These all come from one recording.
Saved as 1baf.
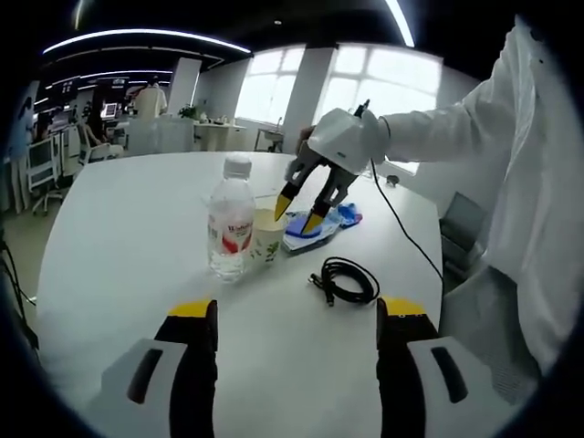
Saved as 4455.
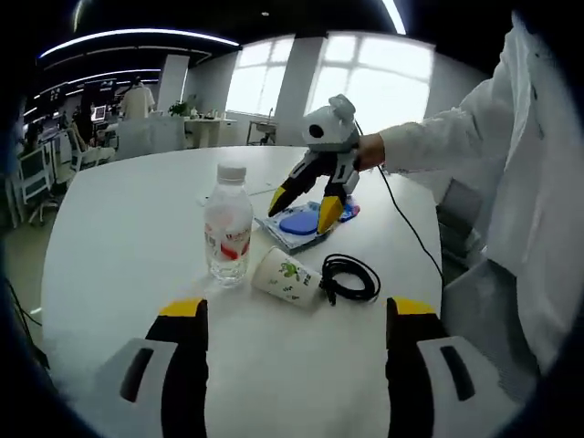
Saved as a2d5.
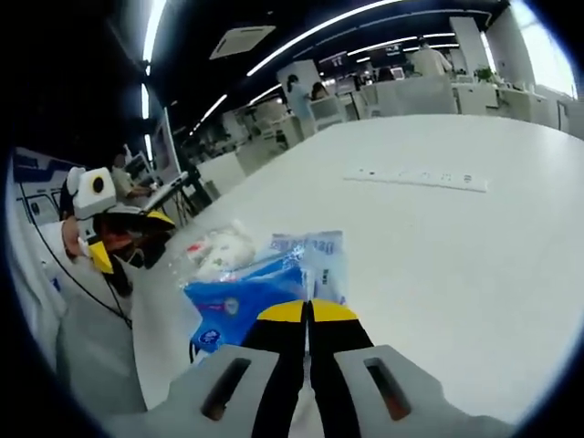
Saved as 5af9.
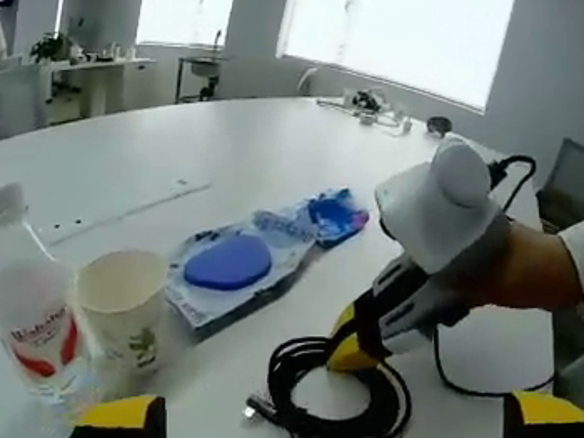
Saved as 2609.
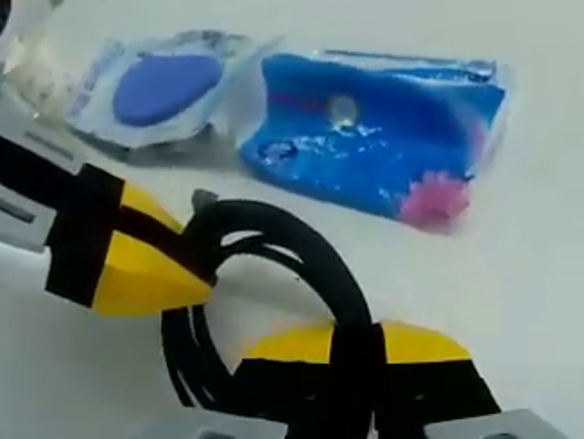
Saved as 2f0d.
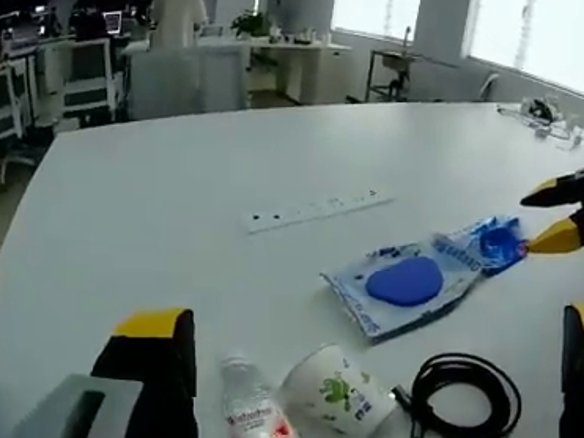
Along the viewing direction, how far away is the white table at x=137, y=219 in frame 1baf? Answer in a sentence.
The distance between the lens and the white table at x=137, y=219 in frame 1baf is 309 millimeters.
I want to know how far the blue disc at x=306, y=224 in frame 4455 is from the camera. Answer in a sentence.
The distance between the lens and the blue disc at x=306, y=224 in frame 4455 is 447 millimeters.
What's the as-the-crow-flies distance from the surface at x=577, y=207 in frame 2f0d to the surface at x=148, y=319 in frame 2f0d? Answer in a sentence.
The 3D distance between the surface at x=577, y=207 in frame 2f0d and the surface at x=148, y=319 in frame 2f0d comes to 849 millimeters.
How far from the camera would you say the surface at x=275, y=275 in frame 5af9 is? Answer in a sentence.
The distance between the lens and the surface at x=275, y=275 in frame 5af9 is 374 millimeters.
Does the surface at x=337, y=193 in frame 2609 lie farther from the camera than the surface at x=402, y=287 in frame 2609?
Yes.
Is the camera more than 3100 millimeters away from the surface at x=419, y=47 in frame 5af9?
No.
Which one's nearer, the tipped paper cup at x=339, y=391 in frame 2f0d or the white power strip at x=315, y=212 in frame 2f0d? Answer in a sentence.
In the depth comparison of the tipped paper cup at x=339, y=391 in frame 2f0d and the white power strip at x=315, y=212 in frame 2f0d, the closer one is the tipped paper cup.
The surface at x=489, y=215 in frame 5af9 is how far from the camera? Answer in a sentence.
The camera depth at the surface at x=489, y=215 in frame 5af9 is 184 millimeters.
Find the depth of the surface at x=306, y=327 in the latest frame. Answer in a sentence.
The camera depth at the surface at x=306, y=327 in the latest frame is 366 millimeters.
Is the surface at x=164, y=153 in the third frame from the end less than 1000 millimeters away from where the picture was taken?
Yes.
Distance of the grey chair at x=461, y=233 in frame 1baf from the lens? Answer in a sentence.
The camera's distance to the grey chair at x=461, y=233 in frame 1baf comes out to 1403 millimeters.
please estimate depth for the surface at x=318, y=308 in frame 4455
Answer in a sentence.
The camera depth at the surface at x=318, y=308 in frame 4455 is 263 millimeters.
